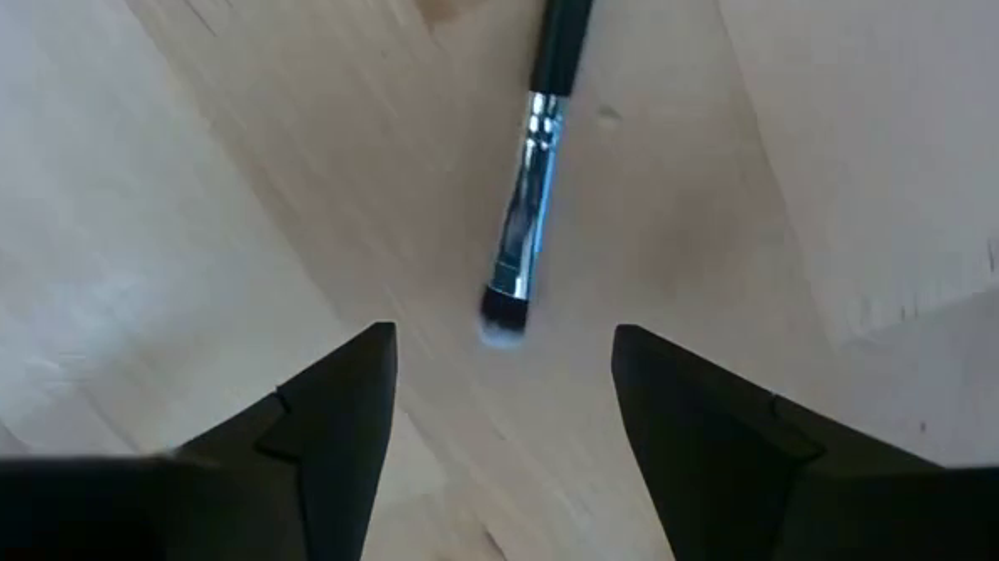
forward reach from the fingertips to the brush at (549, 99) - 1 centimeter
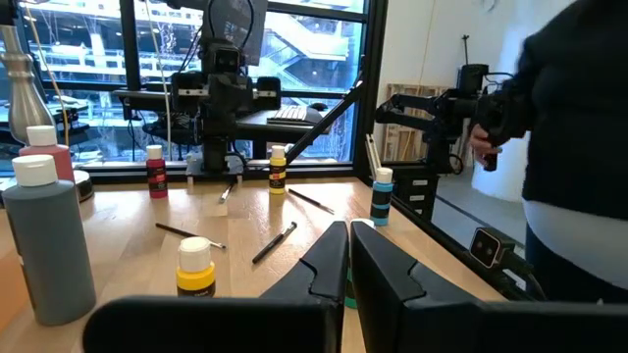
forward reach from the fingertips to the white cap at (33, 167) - 16 centimeters
